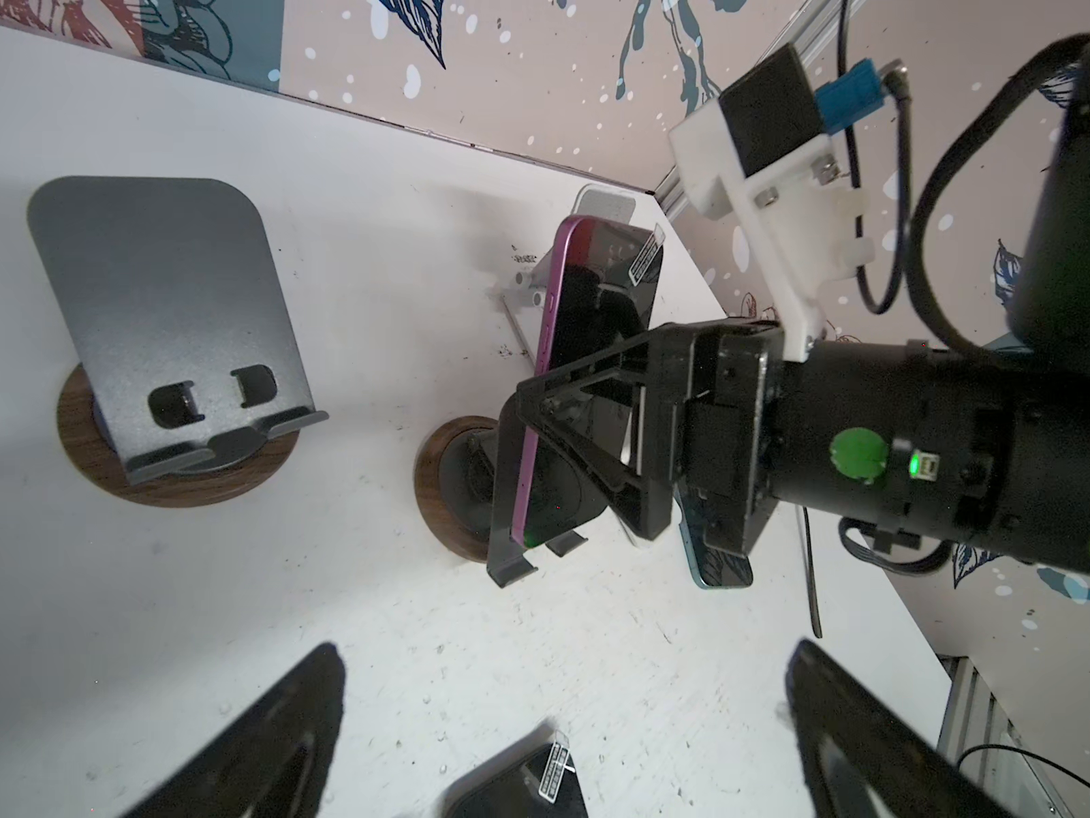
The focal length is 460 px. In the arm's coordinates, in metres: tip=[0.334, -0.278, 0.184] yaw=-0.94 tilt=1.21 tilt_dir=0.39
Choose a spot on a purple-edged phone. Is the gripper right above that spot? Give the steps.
Purple-edged phone: pixel (590, 304)
Spot straight below the gripper: (350, 735)
Offset right in the picture ≈ 0.027 m
Offset up in the picture ≈ 0.135 m
Picture right, in the arm's axes = (cos(yaw), sin(yaw)) = (cos(-0.94), sin(-0.94)) = (0.590, -0.808)
Picture up, in the arm's axes = (-sin(yaw), cos(yaw)) = (0.808, 0.590)
Move = offset right × picture right + offset up × picture up = 0.027 × (0.590, -0.808) + 0.135 × (0.808, 0.590) = (0.125, 0.058) m
Goal = tip + move = (0.334, -0.278) + (0.125, 0.058) = (0.459, -0.220) m
Distance to move = √(0.125² + 0.058²) = 0.138 m
Lined up (within 0.02 m)? 0.138 ≥ 0.02, so no
